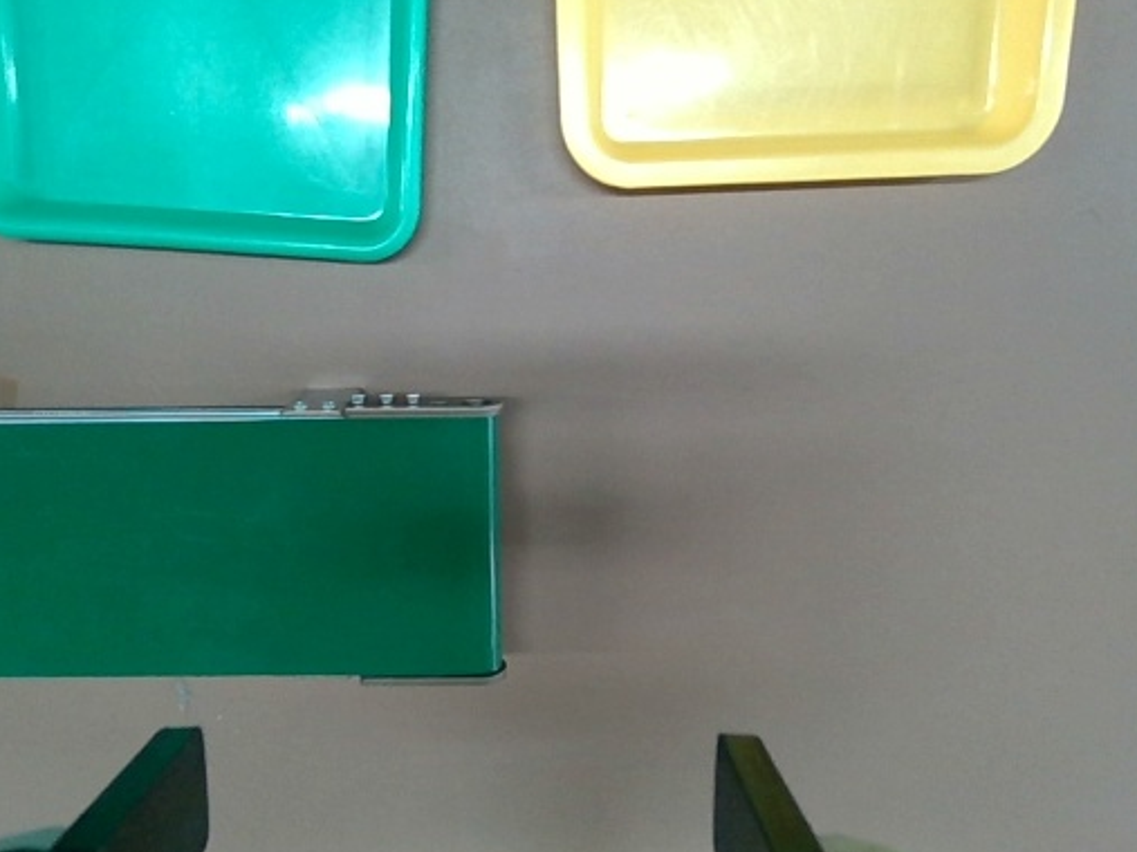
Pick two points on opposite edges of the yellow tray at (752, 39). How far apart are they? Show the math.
Physical size ≈ 26.6 cm
Opposite edges: (559, 43), (1068, 43)
Size in the image = 1068 − 559 = 509 px
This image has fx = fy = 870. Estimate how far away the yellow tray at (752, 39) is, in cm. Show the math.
Distance = focal length × physical size / size in the image = 870 × 26.6 / 509 = 45.5 cm
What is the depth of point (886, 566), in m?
0.55
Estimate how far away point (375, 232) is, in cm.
48.2
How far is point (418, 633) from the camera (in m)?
0.48
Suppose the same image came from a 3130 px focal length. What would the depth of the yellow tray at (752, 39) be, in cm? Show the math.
Distance = focal length × physical size / size in the image = 3130 × 26.6 / 509 = 163.6 cm
